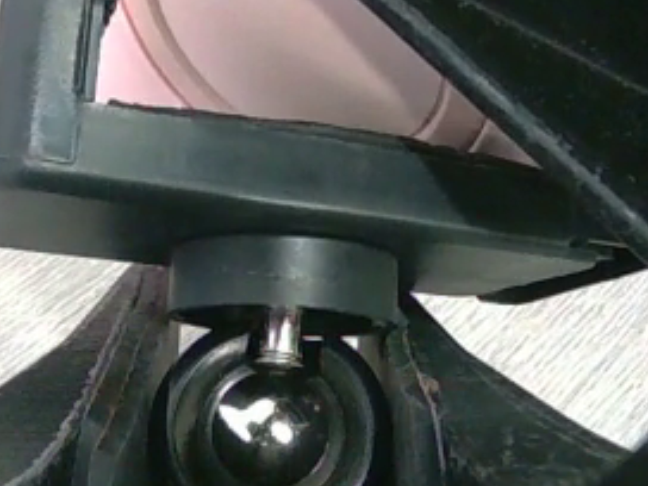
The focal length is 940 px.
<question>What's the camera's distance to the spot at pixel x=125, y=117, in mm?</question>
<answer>The camera is 88 mm from the spot at pixel x=125, y=117.</answer>
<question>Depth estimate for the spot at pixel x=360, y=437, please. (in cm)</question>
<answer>I'd estimate 10.4 cm.</answer>
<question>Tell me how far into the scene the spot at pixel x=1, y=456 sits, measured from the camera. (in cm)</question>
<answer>Roughly 7.9 cm from the viewpoint.</answer>
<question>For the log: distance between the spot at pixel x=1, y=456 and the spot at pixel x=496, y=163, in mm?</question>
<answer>It's about 61 mm.</answer>
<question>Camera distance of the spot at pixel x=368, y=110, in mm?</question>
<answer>Estimated at 110 mm.</answer>
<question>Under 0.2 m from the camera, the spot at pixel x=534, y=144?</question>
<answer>Yes</answer>
